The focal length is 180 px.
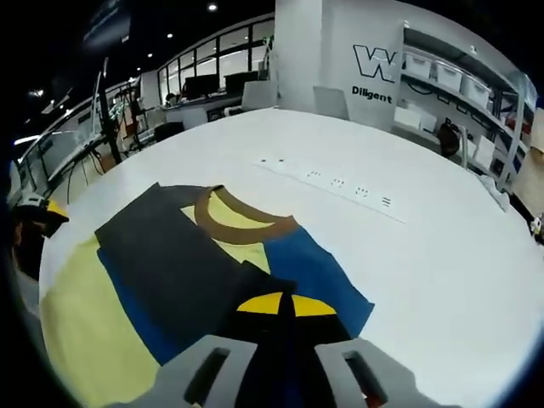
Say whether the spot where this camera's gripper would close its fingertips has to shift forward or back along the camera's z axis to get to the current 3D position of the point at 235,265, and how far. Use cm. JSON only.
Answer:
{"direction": "forward", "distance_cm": 3.1}

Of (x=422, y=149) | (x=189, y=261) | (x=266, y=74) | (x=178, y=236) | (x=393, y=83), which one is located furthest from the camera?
(x=266, y=74)

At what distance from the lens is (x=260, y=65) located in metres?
1.809

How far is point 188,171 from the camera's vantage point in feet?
1.033

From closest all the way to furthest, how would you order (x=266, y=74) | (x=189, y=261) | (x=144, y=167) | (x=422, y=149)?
(x=189, y=261), (x=144, y=167), (x=422, y=149), (x=266, y=74)

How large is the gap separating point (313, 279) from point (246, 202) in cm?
13.8

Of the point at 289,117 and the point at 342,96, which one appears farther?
the point at 342,96

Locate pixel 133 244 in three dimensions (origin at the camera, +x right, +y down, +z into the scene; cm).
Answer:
(-18.2, 3.9, 16.3)

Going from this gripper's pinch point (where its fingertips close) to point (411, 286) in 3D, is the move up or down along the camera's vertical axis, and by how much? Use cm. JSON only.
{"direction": "down", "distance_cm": 2.1}

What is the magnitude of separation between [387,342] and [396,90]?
1.879 m

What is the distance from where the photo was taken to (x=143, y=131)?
116.60 inches

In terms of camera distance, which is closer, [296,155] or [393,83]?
[296,155]

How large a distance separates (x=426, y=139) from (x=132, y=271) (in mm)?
2137

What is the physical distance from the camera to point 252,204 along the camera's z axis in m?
0.236

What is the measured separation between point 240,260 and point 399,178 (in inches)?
13.44

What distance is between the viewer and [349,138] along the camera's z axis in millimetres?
482

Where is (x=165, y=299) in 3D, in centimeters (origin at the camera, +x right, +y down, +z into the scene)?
(-10.5, 7.8, 12.3)

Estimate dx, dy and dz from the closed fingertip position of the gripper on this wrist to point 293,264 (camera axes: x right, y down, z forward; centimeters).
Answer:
(0.0, -0.8, 3.2)

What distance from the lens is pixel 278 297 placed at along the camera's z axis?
96 millimetres

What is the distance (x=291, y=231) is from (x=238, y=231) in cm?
5.8

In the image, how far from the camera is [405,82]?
134.4 centimetres

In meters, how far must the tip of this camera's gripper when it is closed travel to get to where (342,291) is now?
0.044

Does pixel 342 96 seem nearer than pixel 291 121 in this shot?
No

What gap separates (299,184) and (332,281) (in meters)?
0.169

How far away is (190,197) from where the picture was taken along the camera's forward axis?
239 millimetres

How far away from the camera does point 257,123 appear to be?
1.948ft

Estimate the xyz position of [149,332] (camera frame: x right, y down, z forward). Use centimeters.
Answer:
(-11.5, 10.4, 9.6)
